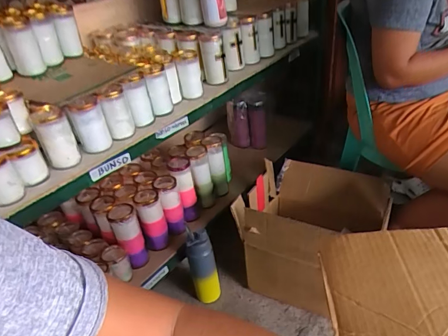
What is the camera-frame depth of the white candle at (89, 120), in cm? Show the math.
Edges: (77, 97), (100, 152)
Real size parallel to the image plane ≈ 13.3 cm
Size in the image = sqrt((100 - 77)^2 + (152 - 97)^2) = 60 px
Focal length ≈ 370 px
Distance = focal length * real size / size in the image = 370 * 13.3 / 60 = 82.0 cm
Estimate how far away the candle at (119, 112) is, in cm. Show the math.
Edges: (108, 85), (126, 138)
Real size parallel to the image plane ≈ 13.2 cm
Size in the image = sqrt((126 - 108)^2 + (138 - 85)^2) = 56 px
Distance = focal length * real size / size in the image = 370 * 13.2 / 56 = 87.2 cm
